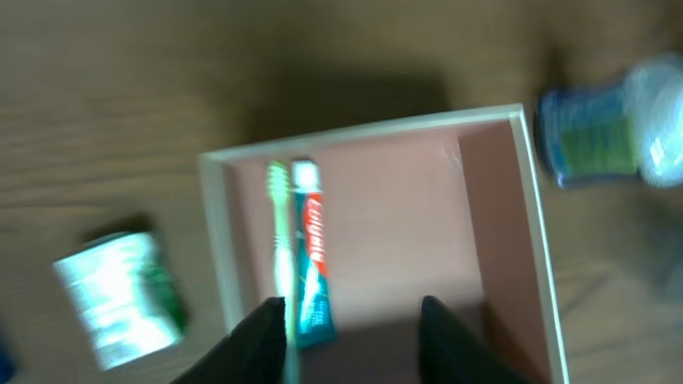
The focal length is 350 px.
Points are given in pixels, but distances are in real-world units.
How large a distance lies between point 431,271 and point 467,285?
0.115ft

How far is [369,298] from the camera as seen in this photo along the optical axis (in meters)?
0.293

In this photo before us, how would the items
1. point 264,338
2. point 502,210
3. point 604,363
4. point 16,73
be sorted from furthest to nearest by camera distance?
1. point 604,363
2. point 16,73
3. point 502,210
4. point 264,338

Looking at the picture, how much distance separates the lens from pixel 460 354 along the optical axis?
0.064 meters

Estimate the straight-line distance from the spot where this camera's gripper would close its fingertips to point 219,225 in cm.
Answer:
13.2

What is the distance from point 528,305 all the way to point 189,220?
10.19 inches

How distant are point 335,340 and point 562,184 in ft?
0.795

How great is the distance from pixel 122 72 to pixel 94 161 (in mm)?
75

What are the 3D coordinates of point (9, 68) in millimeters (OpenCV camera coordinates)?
(-259, -96, 266)

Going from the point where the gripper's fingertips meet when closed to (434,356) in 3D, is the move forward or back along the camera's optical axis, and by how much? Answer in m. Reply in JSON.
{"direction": "back", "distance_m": 0.031}

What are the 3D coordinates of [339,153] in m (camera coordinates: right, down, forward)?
(-0.003, -0.033, 0.291)

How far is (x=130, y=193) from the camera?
0.274m

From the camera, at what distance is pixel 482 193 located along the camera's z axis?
0.883 feet

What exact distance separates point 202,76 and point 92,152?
0.105 meters

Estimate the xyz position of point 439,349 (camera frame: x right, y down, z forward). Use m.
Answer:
(0.019, 0.032, 0.069)

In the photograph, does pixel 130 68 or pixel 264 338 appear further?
pixel 130 68

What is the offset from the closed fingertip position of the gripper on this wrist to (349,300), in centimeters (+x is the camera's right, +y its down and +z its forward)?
(0.6, 5.7, 19.6)

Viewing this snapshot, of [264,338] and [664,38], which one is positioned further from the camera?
[664,38]

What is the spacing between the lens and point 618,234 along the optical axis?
1.047ft

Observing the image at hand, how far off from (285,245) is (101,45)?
0.711ft

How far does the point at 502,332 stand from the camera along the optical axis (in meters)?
0.278

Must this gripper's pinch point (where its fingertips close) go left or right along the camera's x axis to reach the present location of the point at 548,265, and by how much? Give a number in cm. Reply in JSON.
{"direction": "right", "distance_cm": 12.8}

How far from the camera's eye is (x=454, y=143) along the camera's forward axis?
301mm

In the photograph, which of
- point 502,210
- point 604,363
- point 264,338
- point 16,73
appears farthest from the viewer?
point 604,363

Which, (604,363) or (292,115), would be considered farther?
(604,363)

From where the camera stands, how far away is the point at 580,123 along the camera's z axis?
0.840 feet

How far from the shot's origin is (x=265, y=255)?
284 millimetres
